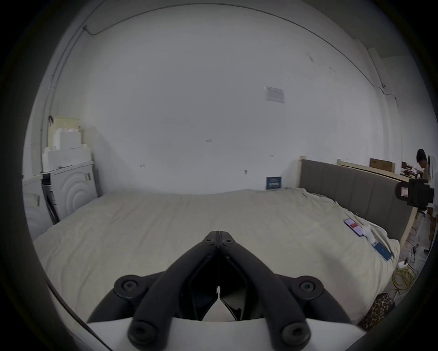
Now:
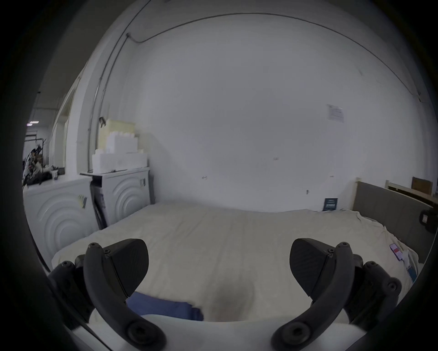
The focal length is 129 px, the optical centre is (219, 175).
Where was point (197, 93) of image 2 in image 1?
[136, 82]
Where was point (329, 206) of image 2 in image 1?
[272, 185]
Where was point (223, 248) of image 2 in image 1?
[150, 229]
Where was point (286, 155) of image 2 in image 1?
[220, 136]
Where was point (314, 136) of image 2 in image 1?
[250, 117]
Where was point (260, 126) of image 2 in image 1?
[193, 110]
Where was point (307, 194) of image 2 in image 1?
[246, 174]
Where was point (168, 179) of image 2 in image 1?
[111, 171]
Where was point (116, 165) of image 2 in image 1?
[62, 162]
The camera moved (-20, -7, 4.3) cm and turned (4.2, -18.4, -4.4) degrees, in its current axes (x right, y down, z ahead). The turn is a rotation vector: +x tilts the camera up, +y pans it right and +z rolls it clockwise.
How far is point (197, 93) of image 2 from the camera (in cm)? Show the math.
Match in image 1: (136, 82)
Lens distortion: too large to triangulate
Depth ≈ 112.4 cm
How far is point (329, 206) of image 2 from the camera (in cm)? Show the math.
Match in image 1: (272, 185)
Lens distortion: too large to triangulate
Depth ≈ 95.7 cm
